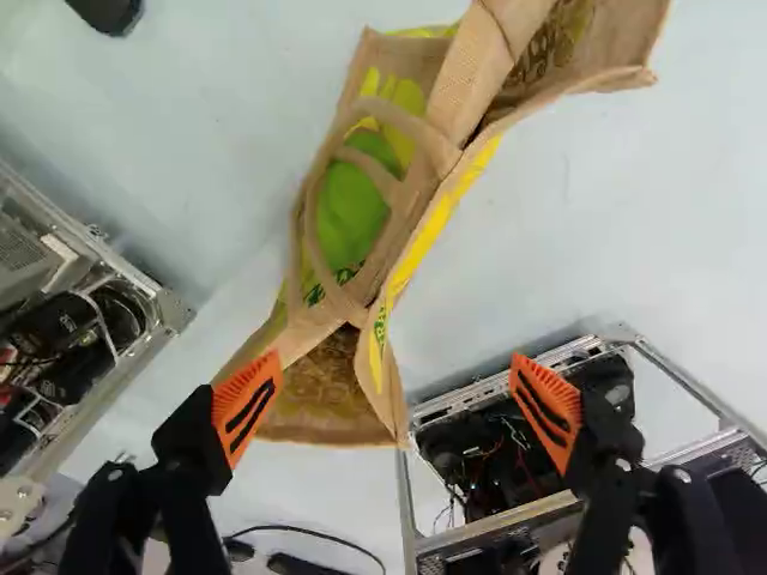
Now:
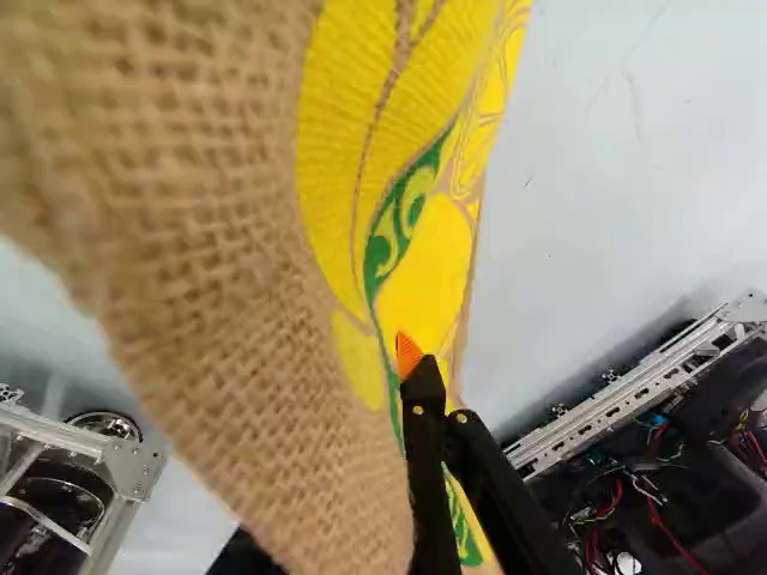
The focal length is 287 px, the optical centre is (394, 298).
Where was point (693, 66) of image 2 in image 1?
[605, 162]
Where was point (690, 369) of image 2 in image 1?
[568, 364]
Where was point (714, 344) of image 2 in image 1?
[588, 351]
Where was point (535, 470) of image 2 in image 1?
[447, 413]
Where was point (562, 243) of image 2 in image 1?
[503, 251]
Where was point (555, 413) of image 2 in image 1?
[473, 380]
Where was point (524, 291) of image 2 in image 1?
[472, 278]
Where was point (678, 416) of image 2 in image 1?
hidden
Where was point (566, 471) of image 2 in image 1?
[469, 419]
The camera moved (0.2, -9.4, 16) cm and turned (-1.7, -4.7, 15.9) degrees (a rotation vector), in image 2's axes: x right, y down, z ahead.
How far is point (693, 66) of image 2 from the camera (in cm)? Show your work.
Match in image 1: (605, 162)
Lens distortion: too large to triangulate
Depth by eye ≈ 28.8 cm
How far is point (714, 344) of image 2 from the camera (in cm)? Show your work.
Match in image 1: (588, 351)
Lens distortion: too large to triangulate
Depth by eye ≈ 40.3 cm
